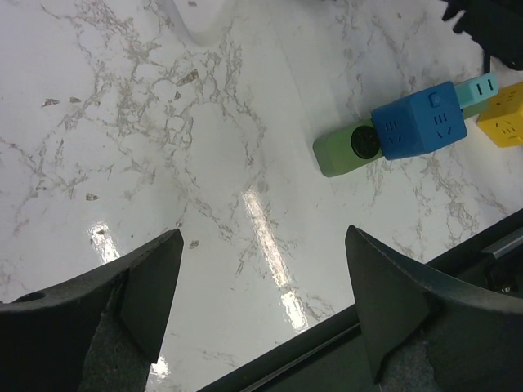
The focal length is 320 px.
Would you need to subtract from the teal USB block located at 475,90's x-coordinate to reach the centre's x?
yes

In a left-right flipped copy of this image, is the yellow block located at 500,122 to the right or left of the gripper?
left

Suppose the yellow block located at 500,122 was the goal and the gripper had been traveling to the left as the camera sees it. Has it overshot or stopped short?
overshot

